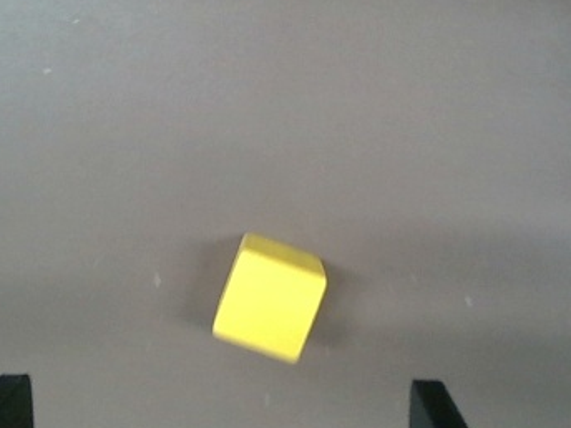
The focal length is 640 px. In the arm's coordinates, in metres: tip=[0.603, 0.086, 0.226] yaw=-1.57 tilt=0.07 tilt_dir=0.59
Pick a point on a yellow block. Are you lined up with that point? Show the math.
Yellow block: pixel (269, 297)
Where the gripper would land: (261, 252)
Error right in the picture ≈ 0.004 m
Error up in the picture ≈ -0.024 m
Picture right, in the arm's axes = (cos(yaw), sin(yaw)) = (cos(-1.57), sin(-1.57)) = (0.001, -1.000)
Picture up, in the arm's axes = (-sin(yaw), cos(yaw)) = (1.000, 0.001)
Move = error right × picture right + error up × picture up = 0.004 × (0.001, -1.000) + (-0.024) × (1.000, 0.001) = (-0.024, -0.004) m
Goal = tip + move = (0.603, 0.086) + (-0.024, -0.004) = (0.579, 0.082) m
Length of the move = √((-0.024)² + (-0.004)²) = 0.024 m
Lined up (within 0.02 m)? 0.024 ≥ 0.02, so no
